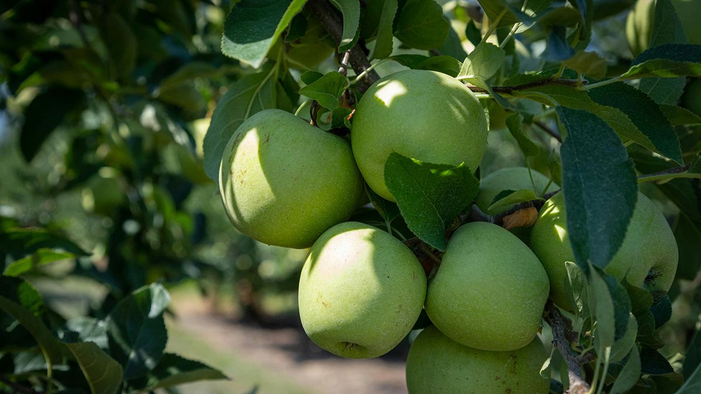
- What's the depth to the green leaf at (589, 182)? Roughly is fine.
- ~17 inches
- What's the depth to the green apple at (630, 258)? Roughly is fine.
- ~19 inches
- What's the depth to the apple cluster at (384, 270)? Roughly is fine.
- ~18 inches
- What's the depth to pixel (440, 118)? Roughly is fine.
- ~18 inches
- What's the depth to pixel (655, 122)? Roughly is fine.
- ~19 inches
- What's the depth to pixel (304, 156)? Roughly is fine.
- ~19 inches
